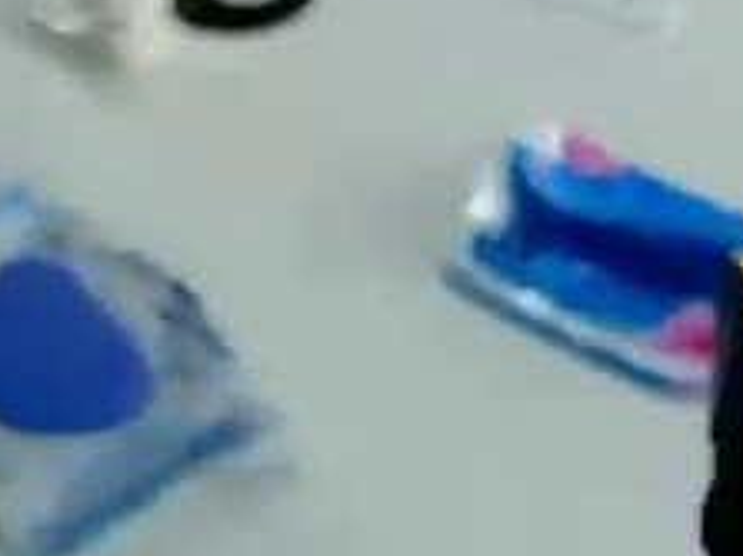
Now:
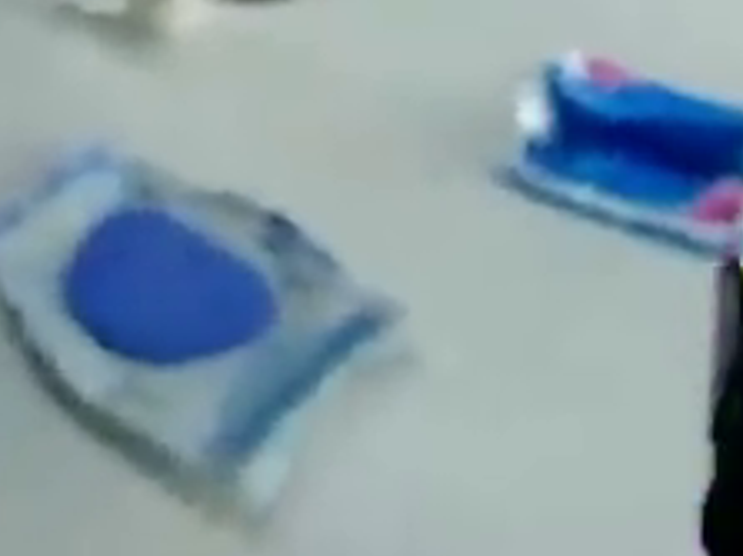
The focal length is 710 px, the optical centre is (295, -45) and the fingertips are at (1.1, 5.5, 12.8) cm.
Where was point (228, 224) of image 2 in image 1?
[129, 288]
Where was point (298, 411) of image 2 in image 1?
[136, 516]
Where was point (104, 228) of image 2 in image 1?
[1, 274]
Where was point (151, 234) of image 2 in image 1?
[45, 288]
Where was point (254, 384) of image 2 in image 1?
[102, 476]
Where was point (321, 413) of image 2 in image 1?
[165, 521]
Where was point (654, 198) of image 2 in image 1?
[616, 317]
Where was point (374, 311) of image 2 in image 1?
[247, 417]
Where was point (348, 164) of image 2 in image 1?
[277, 234]
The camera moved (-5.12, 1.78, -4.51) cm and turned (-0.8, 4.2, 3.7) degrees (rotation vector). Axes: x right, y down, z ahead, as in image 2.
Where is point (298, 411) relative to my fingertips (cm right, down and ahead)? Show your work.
In image 1: (136, 516)
Lens distortion: too large to triangulate
Depth by eye ~ 20.3 cm
Right of the camera ~ 0.1 cm
Down from the camera ~ 15.3 cm
From the fingertips = (right, down, depth) - fingertips = (0.1, 15.3, 20.3) - (1.1, 5.5, 12.8) = (-1.0, 9.8, 7.5) cm
Is that point where the fingertips would close? no
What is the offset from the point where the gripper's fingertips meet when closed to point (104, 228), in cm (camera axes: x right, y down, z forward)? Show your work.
In image 1: (1, 274)
Lens distortion: too large to triangulate
Depth by eye ~ 32.2 cm
Right of the camera ~ -9.4 cm
Down from the camera ~ 13.4 cm
From the fingertips = (right, down, depth) - fingertips = (-9.4, 13.4, 32.2) - (1.1, 5.5, 12.8) = (-10.5, 7.9, 19.4) cm
Is that point where the fingertips would close? no
